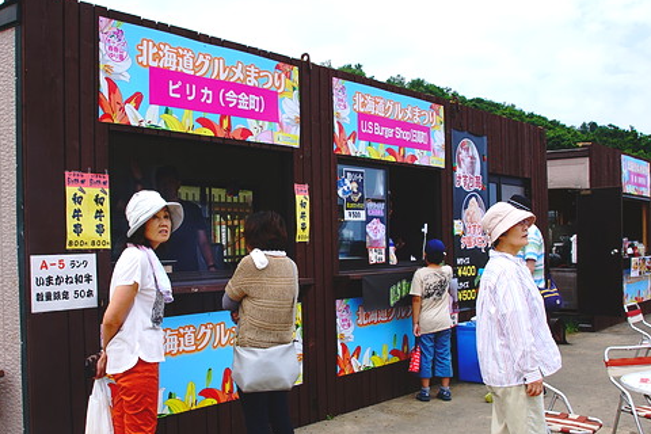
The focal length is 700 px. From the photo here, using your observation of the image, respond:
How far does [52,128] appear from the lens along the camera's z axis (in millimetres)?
4553

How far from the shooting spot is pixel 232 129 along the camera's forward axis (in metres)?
5.75

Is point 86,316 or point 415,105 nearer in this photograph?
point 86,316

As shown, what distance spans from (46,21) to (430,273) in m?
4.33

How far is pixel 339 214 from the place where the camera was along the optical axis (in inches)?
278

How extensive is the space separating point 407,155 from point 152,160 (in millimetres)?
2850

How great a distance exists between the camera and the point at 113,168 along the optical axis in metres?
6.06

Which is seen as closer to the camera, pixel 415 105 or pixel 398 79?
pixel 415 105

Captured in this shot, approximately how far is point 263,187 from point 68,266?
7.85 feet

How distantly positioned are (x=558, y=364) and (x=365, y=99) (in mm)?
4056

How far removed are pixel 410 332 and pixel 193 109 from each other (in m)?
3.68

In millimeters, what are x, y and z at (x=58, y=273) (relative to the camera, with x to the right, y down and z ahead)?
(-1727, 364, 4509)

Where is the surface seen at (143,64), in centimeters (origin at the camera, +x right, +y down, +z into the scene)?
(-132, -110, 511)

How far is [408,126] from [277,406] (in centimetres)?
427

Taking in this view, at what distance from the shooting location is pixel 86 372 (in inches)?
182

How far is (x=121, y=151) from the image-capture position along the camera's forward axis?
6167mm

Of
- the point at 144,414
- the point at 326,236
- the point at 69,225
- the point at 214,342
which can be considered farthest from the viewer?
the point at 326,236

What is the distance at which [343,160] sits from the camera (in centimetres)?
705

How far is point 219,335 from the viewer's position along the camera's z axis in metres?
5.53

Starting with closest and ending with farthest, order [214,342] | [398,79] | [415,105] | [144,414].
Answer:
1. [144,414]
2. [214,342]
3. [415,105]
4. [398,79]

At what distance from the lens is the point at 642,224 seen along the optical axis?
1610 cm

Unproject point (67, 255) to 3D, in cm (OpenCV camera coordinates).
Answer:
(-169, 25, 457)
